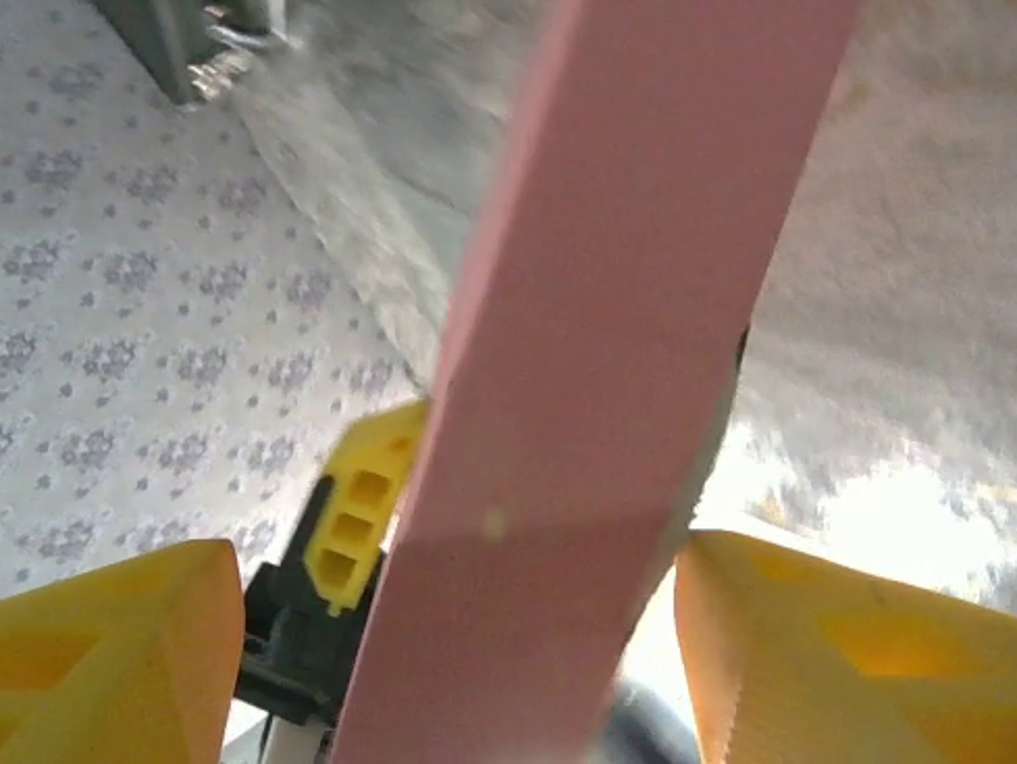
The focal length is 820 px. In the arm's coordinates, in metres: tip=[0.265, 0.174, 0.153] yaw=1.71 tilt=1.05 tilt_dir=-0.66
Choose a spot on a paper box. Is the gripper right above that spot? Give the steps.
Paper box: at (656, 225)
Where the gripper would land: right of the image
Error right in the image ~ -0.008 m
Error up in the image ~ 0.035 m
Image right, in the arm's axes = (cos(yaw), sin(yaw)) = (cos(1.71), sin(1.71)) = (-0.139, 0.990)
Image up, in the arm's axes = (-sin(yaw), cos(yaw)) = (-0.990, -0.139)
Move = error right * image right + error up * image up = -0.008 * (-0.139, 0.990) + 0.035 * (-0.990, -0.139) = (-0.034, -0.013) m
Goal = tip + move = (0.265, 0.174) + (-0.034, -0.013) = (0.231, 0.161) m
Length of the move = sqrt((-0.034)**2 + (-0.013)**2) = 0.036 m
Lined up (within 0.02 m)? 0.036 >= 0.02, so no
